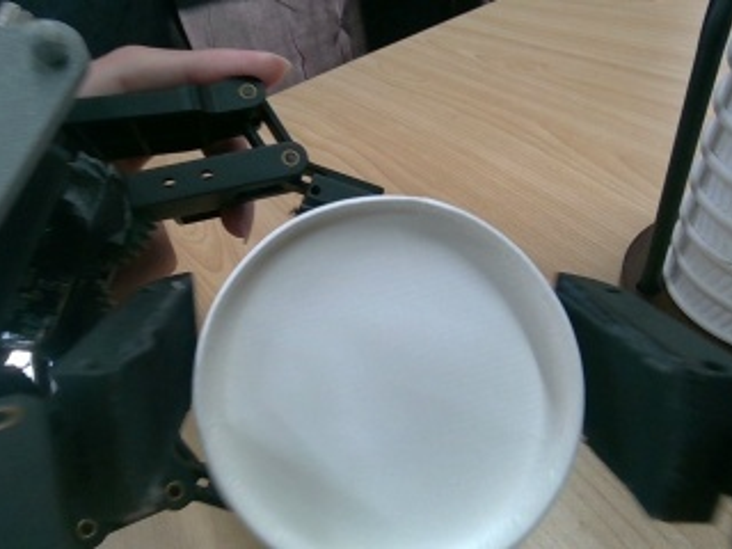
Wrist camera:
Q1. In this picture, how far from the camera is the spot at <497, 138> in m? Roughly is fine.
A1. 0.34

Q2. From this vantage point, how far off is the spot at <186, 44> in m? Roughly is fine.
A2. 1.09

Q3. Give the 3D distance separating the spot at <200, 255> and the spot at <273, 513>. Measure in m. Roughly is fine.
A3. 0.25

